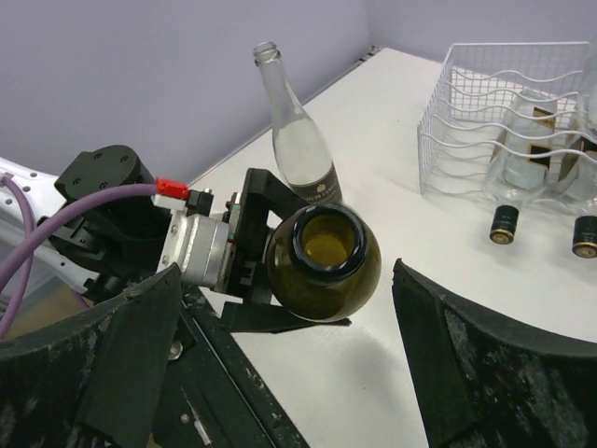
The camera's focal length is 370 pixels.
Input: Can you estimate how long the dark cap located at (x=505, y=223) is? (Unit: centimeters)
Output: 5.4 centimeters.
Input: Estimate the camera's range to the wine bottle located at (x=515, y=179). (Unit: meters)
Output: 0.532 meters.
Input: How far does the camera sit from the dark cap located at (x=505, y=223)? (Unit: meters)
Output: 0.475 meters.
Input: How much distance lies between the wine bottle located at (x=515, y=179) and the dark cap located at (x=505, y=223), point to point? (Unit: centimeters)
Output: 9.8 centimeters.
